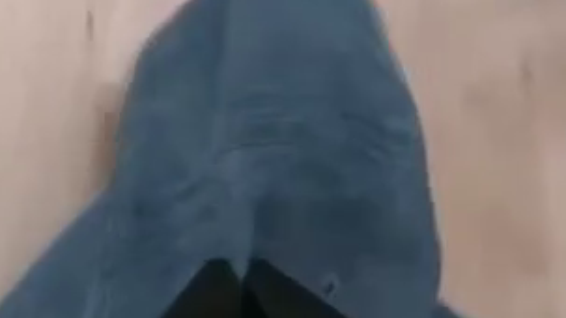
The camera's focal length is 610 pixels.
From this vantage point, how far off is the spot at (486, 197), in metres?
0.245 m
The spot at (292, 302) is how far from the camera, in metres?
0.086 m
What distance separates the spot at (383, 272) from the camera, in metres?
0.136 m
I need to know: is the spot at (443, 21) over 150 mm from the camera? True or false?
true
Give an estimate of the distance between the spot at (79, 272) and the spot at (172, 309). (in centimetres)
6.3 cm
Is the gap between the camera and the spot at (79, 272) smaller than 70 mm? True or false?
false
